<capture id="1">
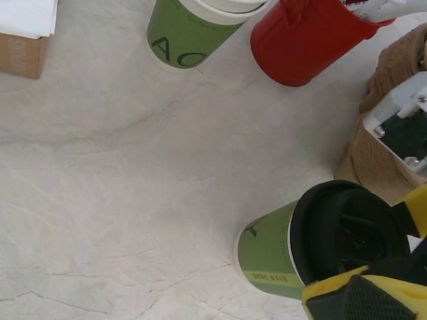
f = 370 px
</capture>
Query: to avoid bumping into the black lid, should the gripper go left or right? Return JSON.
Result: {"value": "left"}
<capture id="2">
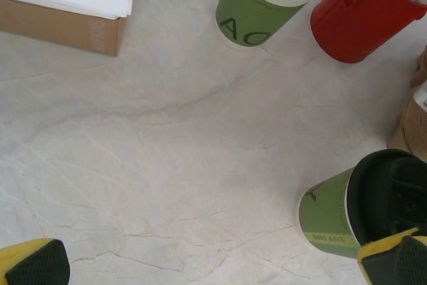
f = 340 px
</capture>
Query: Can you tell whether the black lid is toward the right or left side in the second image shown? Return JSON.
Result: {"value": "right"}
